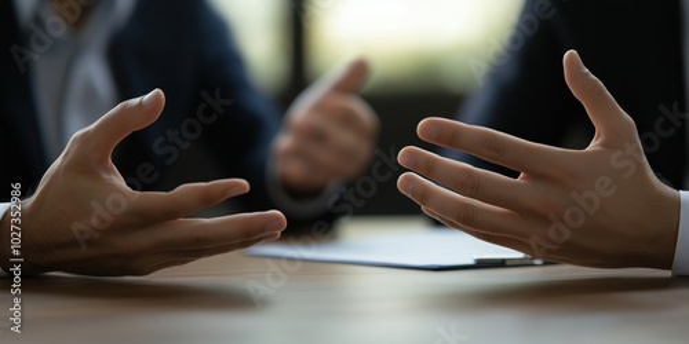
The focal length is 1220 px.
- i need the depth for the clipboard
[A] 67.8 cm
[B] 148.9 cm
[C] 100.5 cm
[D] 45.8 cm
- C
